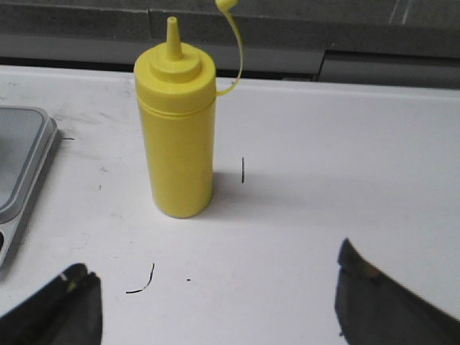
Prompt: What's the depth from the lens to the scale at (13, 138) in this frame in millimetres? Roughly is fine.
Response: I'd estimate 410 millimetres.

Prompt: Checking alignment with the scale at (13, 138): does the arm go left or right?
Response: I'm going with left.

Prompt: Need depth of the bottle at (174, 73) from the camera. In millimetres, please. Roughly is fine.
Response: Roughly 269 millimetres from the viewpoint.

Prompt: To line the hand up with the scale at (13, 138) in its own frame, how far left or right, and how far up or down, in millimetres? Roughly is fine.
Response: Go 207 millimetres to the left and 31 millimetres down.

